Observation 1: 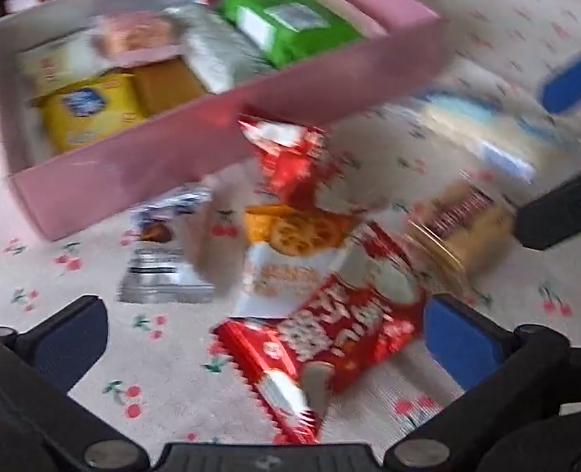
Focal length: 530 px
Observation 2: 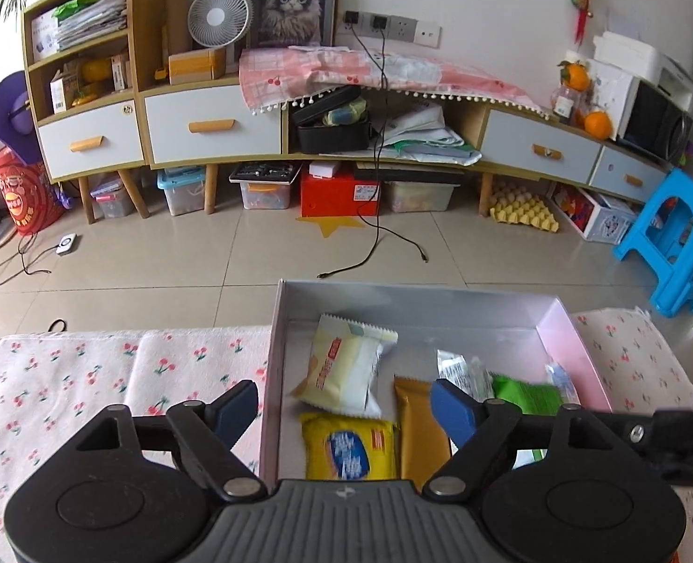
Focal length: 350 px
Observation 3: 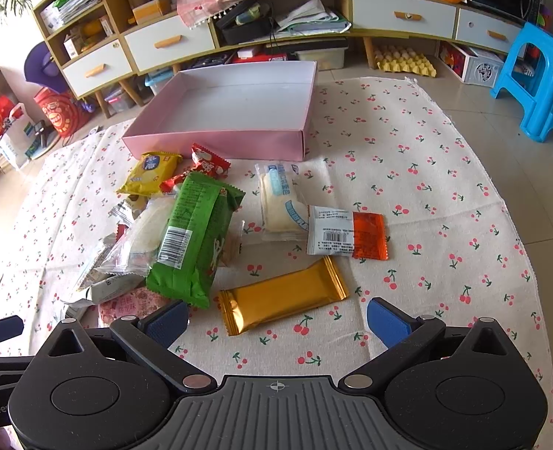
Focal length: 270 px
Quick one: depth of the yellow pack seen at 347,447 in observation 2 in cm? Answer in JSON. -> {"value_cm": 18.7}
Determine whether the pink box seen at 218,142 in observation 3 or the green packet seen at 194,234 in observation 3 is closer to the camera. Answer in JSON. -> {"value": "green packet"}
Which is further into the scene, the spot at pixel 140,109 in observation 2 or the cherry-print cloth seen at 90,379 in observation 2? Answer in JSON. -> {"value": "spot at pixel 140,109 in observation 2"}
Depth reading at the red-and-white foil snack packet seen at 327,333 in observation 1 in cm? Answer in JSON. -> {"value_cm": 16.8}
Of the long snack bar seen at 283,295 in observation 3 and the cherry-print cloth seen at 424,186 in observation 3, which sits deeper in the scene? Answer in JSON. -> {"value": "cherry-print cloth"}
